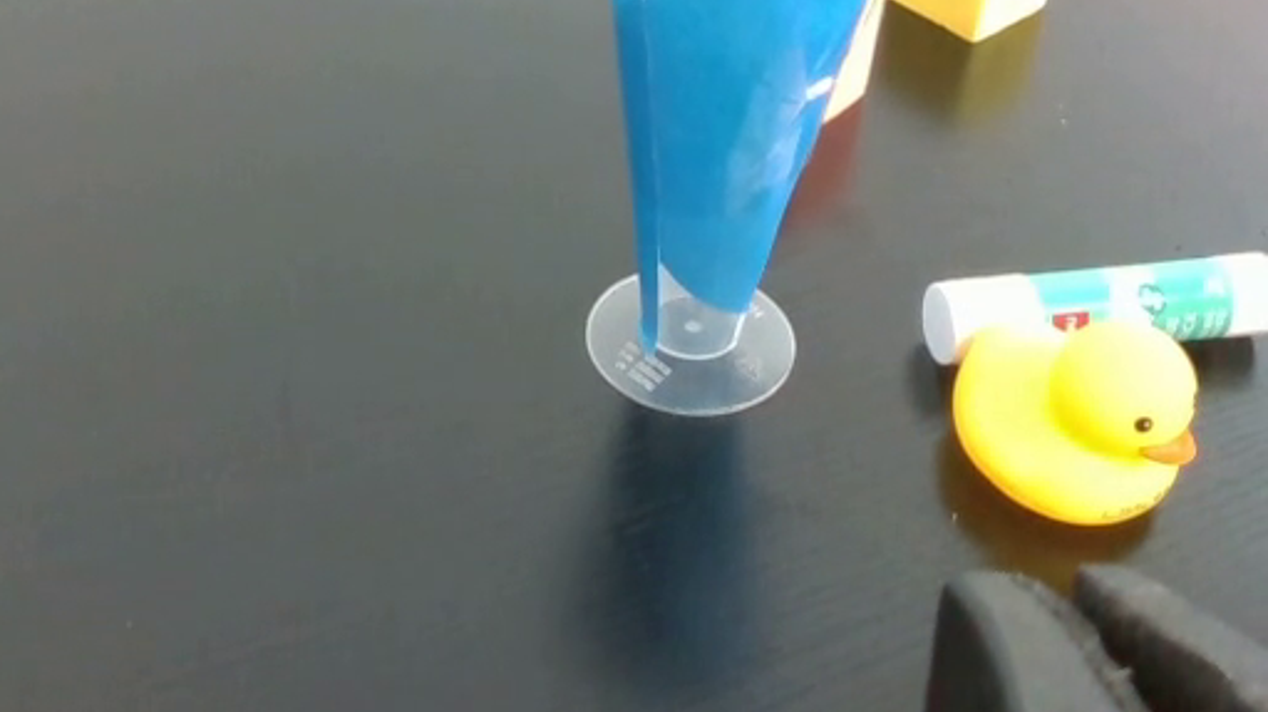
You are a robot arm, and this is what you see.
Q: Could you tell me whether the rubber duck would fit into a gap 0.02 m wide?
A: no
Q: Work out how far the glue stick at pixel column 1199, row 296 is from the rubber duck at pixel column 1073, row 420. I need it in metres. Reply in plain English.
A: The rubber duck at pixel column 1073, row 420 lies at a distance from the glue stick at pixel column 1199, row 296 of about 0.070 m.
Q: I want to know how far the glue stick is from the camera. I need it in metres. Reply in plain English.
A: The camera's distance to the glue stick comes out to 0.363 m.
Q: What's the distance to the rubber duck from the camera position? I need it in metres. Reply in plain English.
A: Seen from the camera, the rubber duck lies at a depth of 0.319 m.
